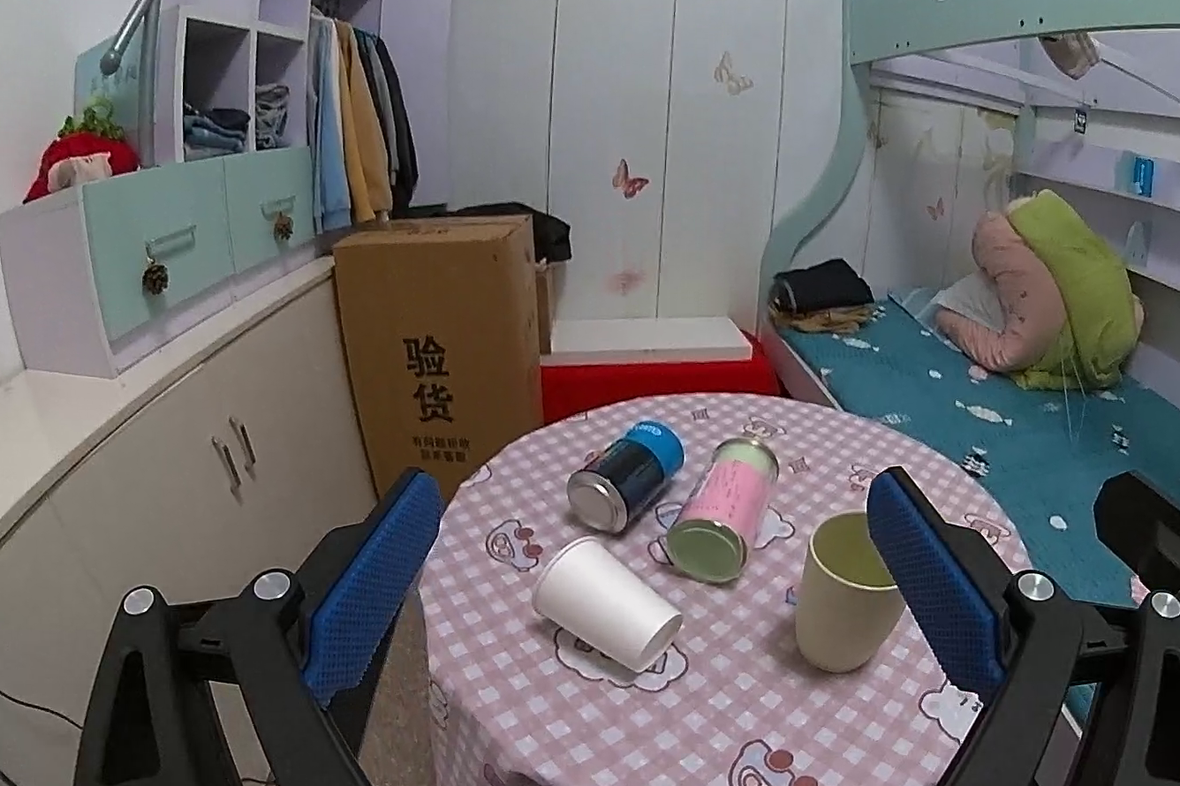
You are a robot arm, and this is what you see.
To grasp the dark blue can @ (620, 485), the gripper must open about 63 mm.
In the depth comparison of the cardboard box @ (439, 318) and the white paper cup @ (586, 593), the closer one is the white paper cup.
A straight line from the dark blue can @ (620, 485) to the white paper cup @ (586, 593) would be 126 mm long.
